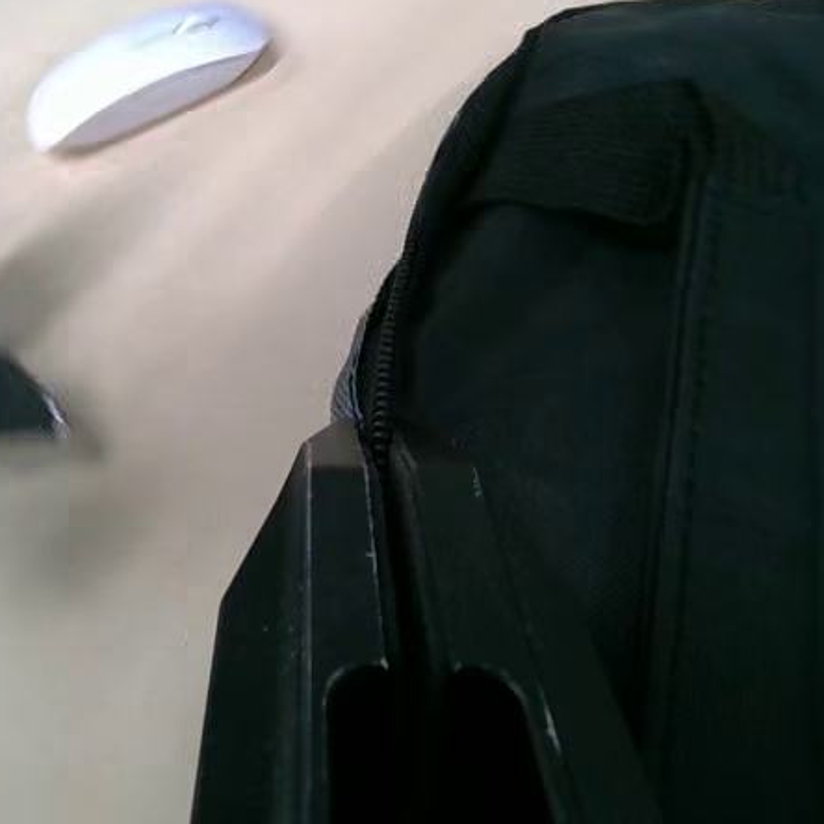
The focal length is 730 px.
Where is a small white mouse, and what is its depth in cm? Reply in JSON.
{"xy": [177, 54], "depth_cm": 30.6}
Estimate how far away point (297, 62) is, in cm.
30.2
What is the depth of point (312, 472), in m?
0.075
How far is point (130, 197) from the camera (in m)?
0.278
